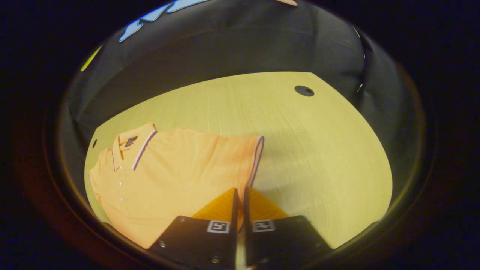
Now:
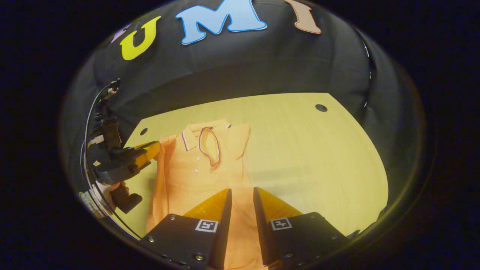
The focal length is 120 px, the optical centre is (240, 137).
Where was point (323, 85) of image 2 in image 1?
[304, 62]
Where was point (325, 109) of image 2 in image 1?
[310, 93]
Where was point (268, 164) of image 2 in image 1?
[192, 209]
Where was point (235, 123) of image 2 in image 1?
[161, 127]
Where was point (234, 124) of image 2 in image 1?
[160, 129]
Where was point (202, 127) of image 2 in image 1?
[128, 137]
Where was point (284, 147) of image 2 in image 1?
[225, 177]
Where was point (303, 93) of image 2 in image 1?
[276, 73]
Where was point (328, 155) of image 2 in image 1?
[318, 186]
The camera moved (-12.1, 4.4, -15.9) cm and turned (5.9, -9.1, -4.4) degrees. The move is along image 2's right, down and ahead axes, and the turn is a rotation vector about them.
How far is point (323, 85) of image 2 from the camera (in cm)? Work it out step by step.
In image 1: (304, 62)
Lens distortion: too large to triangulate
Estimated depth ≈ 46.5 cm
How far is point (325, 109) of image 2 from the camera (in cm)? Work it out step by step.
In image 1: (310, 93)
Lens distortion: too large to triangulate
Estimated depth ≈ 40.6 cm
